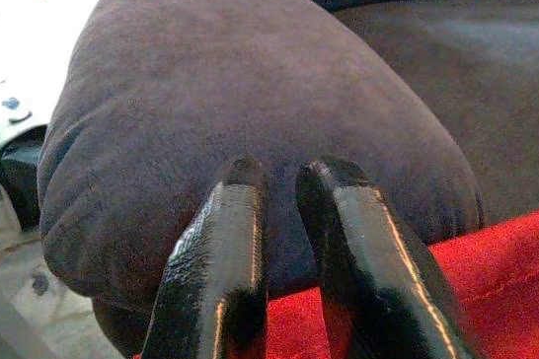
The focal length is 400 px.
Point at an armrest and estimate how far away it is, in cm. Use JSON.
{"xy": [204, 65], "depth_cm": 21.5}
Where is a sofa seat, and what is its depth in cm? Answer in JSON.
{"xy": [485, 56], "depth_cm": 47.1}
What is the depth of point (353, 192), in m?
0.07
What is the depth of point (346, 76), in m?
0.23
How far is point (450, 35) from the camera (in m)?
0.53
